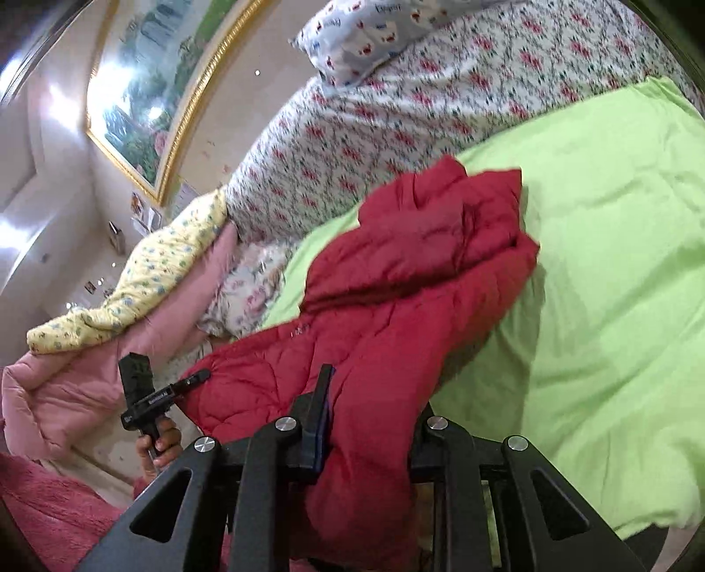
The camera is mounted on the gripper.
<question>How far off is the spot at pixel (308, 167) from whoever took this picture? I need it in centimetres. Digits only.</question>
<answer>68.8</answer>
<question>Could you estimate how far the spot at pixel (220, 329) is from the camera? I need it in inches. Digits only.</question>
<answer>33.2</answer>
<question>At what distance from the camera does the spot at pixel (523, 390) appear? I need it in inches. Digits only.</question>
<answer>7.5</answer>
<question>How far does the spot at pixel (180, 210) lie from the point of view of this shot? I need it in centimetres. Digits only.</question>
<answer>137.1</answer>
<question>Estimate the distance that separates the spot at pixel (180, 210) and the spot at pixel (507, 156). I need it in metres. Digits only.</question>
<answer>1.723</answer>
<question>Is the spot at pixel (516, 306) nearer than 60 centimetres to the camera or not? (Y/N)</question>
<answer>Y</answer>
